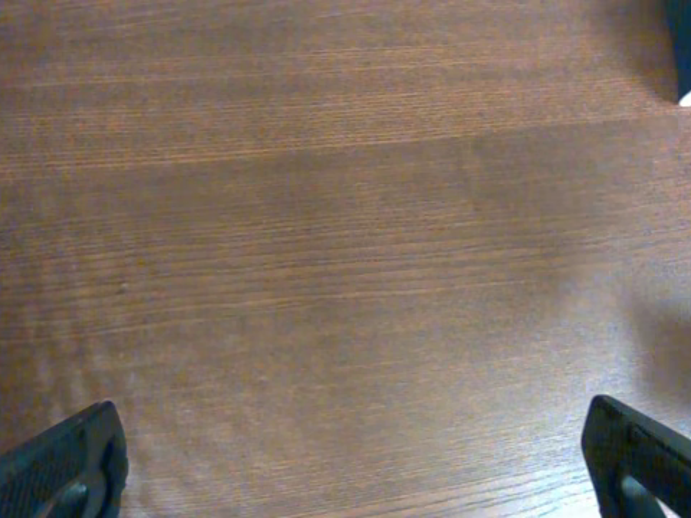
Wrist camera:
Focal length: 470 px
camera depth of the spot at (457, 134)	32.5 cm
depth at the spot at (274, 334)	32.0 cm
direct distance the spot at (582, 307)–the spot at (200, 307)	26.7 cm
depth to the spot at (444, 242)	32.4 cm
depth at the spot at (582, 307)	32.8 cm
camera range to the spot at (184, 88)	31.8 cm
